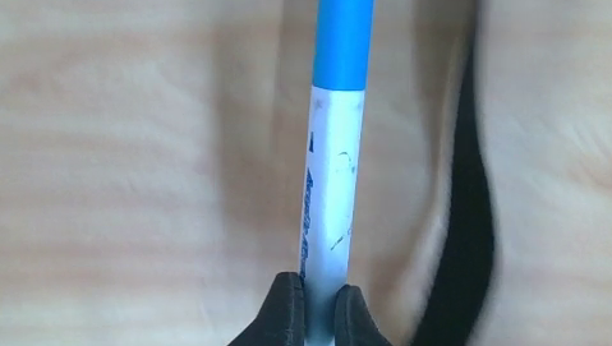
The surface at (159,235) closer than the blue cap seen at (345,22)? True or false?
False
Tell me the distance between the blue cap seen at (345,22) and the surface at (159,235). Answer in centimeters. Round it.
Around 9 centimeters
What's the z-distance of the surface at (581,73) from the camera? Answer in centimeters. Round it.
Around 15 centimeters
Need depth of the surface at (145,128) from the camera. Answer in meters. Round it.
Around 0.16 meters
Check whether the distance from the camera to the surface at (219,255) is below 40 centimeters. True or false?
True
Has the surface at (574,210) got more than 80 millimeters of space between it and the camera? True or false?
True
